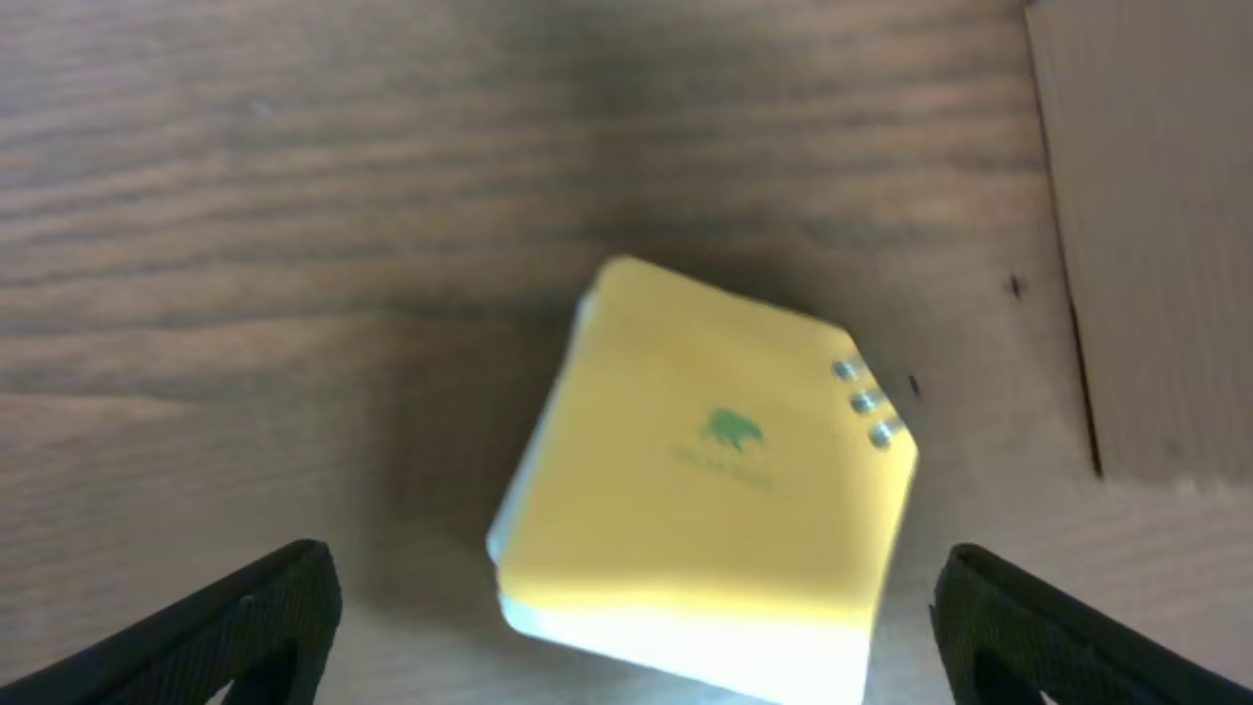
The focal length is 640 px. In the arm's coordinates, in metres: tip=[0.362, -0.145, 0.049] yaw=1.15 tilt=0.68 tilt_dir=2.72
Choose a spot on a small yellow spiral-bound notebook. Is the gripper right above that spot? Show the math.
Small yellow spiral-bound notebook: at (694, 529)
Spot straight below the gripper: (625, 559)
Offset right in the image ≈ 0.014 m
Offset up in the image ≈ 0.006 m
Image right, in the arm's axes = (cos(yaw), sin(yaw)) = (cos(1.15), sin(1.15)) = (0.408, 0.913)
Image up, in the arm's axes = (-sin(yaw), cos(yaw)) = (-0.913, 0.408)
Move = offset right × image right + offset up × image up = 0.014 × (0.408, 0.913) + 0.006 × (-0.913, 0.408) = (0.000, 0.015) m
Goal = tip + move = (0.362, -0.145) + (0.000, 0.015) = (0.362, -0.130) m
Length of the move = √(0.000² + 0.015²) = 0.015 m
Lined up (within 0.02 m)? 0.015 < 0.02, so yes
